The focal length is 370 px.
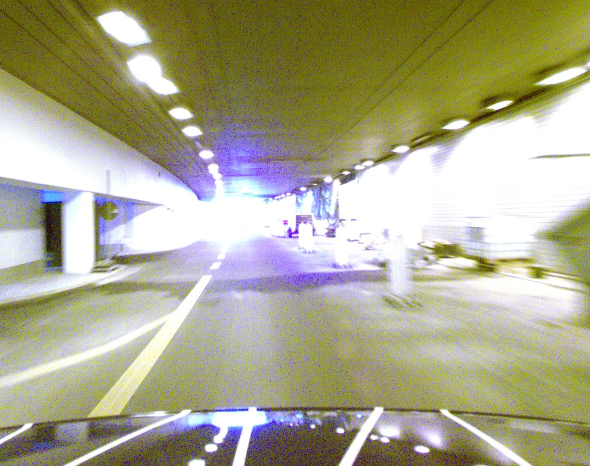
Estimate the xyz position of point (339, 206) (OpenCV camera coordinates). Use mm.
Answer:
(3061, -2041, 28676)

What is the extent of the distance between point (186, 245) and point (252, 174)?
20.6ft

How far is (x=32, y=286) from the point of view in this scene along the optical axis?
8.76m

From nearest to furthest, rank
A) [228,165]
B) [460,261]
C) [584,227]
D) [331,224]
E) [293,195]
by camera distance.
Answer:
[584,227], [460,261], [228,165], [331,224], [293,195]

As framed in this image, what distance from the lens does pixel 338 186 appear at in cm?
2865

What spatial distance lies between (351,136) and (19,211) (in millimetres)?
10613

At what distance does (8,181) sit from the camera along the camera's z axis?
254 inches

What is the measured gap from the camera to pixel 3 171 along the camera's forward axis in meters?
6.33

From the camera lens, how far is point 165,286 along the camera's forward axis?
362 inches

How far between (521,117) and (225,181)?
2077cm

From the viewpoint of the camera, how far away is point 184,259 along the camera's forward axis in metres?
15.2

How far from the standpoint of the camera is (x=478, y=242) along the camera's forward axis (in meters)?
10.1

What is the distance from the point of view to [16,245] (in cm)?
895

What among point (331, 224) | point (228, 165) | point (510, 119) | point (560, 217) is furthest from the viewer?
point (331, 224)

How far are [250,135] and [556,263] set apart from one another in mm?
9530

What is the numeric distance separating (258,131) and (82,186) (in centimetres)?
546

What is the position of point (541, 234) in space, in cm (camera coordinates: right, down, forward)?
(589, 2, 989)

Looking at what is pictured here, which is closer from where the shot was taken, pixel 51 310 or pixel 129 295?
pixel 51 310

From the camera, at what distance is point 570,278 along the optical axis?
4.44 meters

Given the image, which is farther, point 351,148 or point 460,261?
point 351,148

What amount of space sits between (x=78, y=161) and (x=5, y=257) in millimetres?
2970

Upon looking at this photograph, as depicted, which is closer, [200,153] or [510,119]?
[510,119]

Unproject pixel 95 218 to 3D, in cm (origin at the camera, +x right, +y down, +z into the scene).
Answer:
(-606, -44, 1058)
